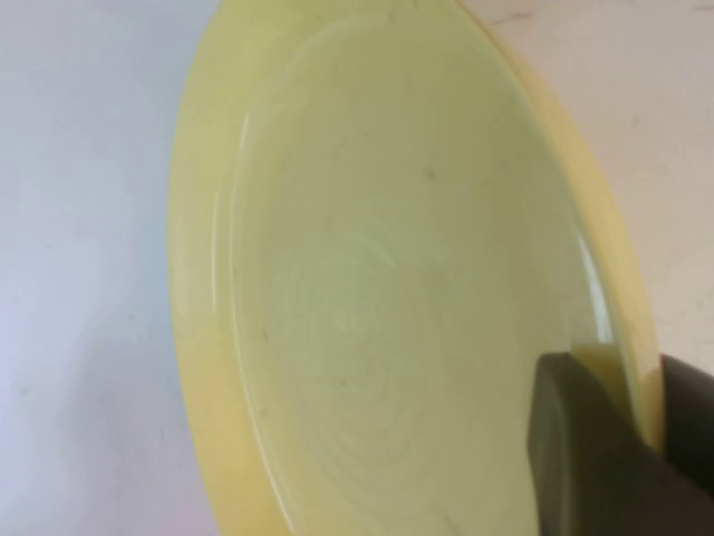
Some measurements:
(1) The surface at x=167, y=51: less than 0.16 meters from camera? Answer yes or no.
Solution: no
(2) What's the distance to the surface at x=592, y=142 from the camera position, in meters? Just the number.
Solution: 0.236
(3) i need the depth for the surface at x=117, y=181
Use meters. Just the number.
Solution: 0.357
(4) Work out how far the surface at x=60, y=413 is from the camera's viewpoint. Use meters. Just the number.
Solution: 0.372
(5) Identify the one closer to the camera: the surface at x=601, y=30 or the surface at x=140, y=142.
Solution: surface at x=601, y=30
